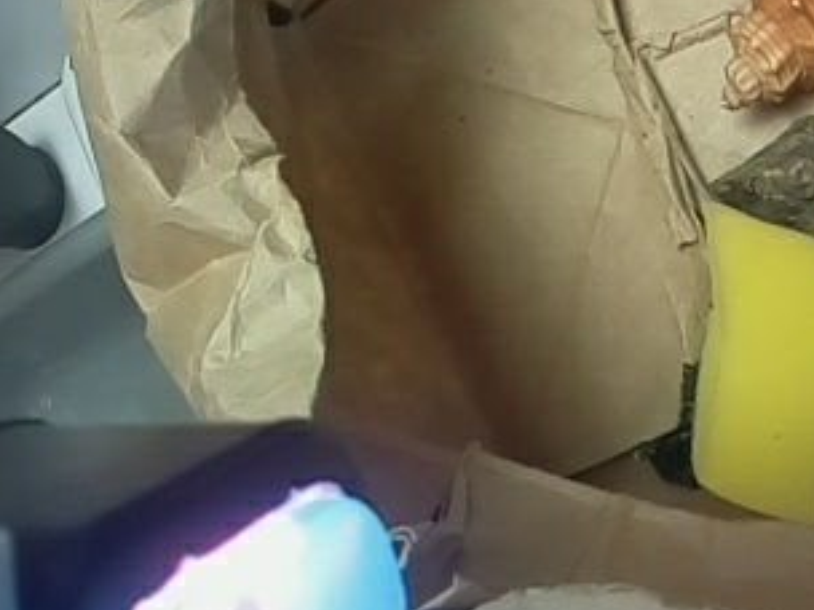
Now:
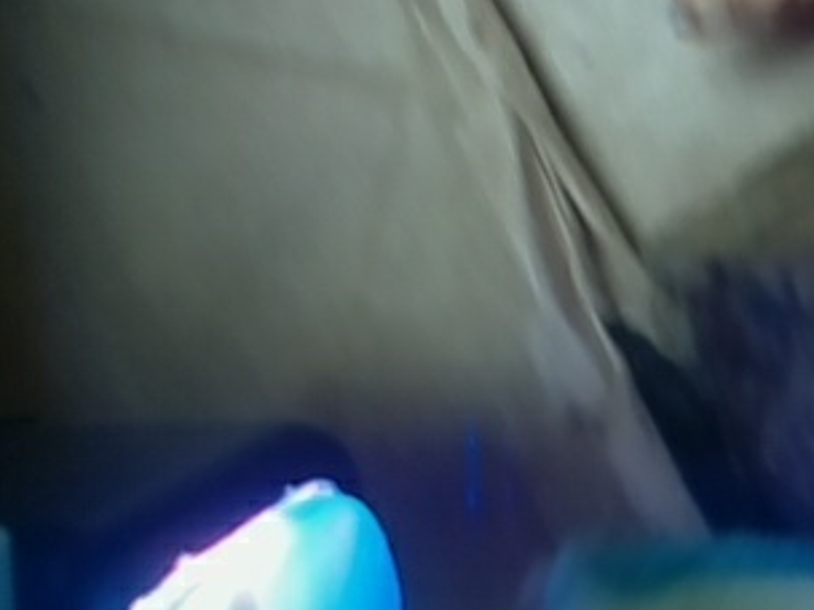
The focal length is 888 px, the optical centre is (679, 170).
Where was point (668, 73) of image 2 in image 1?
[722, 123]
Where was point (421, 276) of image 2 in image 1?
[623, 196]
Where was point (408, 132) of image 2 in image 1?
[622, 141]
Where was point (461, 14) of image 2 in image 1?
[648, 98]
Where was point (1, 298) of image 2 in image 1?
[440, 202]
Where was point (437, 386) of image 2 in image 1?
[626, 240]
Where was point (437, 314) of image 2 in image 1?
[628, 211]
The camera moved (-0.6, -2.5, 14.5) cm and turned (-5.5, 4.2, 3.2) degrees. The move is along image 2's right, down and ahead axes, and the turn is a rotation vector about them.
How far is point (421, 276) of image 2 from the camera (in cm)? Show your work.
Match in image 1: (623, 196)
Lens distortion: small
With the camera's turn undone = (623, 196) rotated by (5.5, -4.2, -3.2) degrees = (556, 115)
Shift in y = 115 − 276 = -161 px
Pixels from centre = 115 − 170 = -55 px
Depth = (focal length × move down − pixels from centre × move ahead) / shift = (888 × (-2.5) − (-55) × 14.5) / (-161) = (-2220 − (-797.5)) / (-161) = -1422.5 / (-161) = 8.8 cm
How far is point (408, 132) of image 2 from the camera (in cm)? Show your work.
Match in image 1: (622, 141)
Lens distortion: small
With the camera's turn undone = (622, 141) rotated by (5.5, -4.2, -3.2) degrees = (552, 60)
Shift in x = 552 − 408 = 144 px
Pixels from centre = 552 − 679 = -127 px
Depth = (focal length × move right − pixels from centre × move ahead) / shift = (888 × (-0.6) − (-127) × 14.5) / 144 = (-532.8 − (-1841.5)) / 144 = 1308.7 / 144 = 9.1 cm
